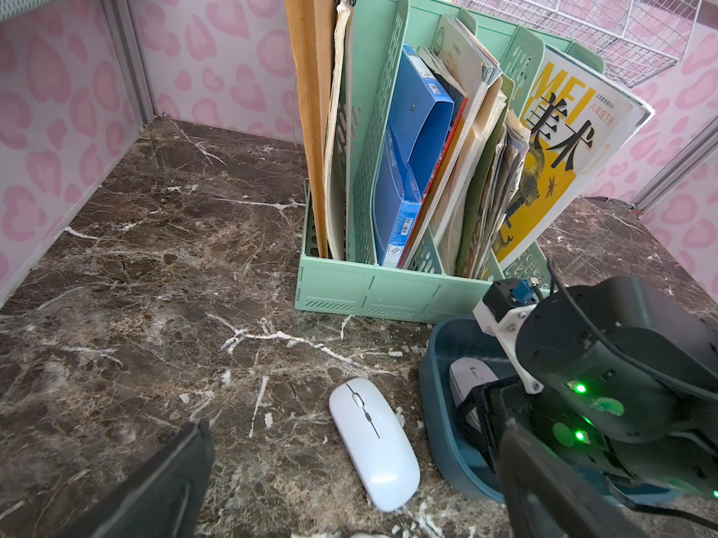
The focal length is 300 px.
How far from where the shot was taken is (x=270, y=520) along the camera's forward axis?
24.8 cm

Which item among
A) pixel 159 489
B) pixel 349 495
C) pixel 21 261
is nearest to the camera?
pixel 159 489

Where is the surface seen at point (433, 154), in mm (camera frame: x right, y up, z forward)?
(81, 118, 330)

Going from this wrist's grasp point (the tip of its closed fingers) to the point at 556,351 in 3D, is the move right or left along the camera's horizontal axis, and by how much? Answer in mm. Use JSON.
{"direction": "right", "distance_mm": 110}

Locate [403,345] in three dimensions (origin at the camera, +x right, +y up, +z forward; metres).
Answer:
(0.055, -0.090, 0.380)

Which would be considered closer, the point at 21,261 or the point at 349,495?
the point at 349,495

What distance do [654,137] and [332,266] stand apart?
84.5 cm

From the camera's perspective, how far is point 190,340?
0.324 metres

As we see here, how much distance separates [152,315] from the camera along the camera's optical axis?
1.087 feet

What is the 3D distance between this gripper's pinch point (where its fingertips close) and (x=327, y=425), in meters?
0.231

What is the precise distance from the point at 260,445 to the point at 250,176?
0.406 m

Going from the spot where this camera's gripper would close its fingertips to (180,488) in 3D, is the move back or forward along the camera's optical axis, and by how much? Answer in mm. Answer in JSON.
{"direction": "back", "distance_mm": 20}

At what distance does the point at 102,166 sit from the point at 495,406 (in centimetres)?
66.2

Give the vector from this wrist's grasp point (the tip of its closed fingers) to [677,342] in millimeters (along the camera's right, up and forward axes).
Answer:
(144, 19, 42)

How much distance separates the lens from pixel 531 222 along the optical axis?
395 mm

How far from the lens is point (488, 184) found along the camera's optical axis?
1.038ft

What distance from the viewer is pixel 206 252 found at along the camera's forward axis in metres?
0.401

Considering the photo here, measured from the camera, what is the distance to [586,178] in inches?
13.49

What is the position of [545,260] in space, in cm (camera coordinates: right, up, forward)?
(24.3, 1.0, 39.9)

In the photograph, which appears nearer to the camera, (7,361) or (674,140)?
(7,361)

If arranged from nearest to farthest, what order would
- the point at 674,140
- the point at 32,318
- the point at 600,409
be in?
1. the point at 600,409
2. the point at 32,318
3. the point at 674,140

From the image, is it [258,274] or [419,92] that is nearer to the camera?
[419,92]

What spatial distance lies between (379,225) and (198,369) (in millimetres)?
244

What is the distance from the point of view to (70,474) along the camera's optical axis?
23.7 cm

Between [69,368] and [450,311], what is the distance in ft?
1.345

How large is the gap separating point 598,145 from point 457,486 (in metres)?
0.355

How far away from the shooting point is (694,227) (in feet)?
2.391
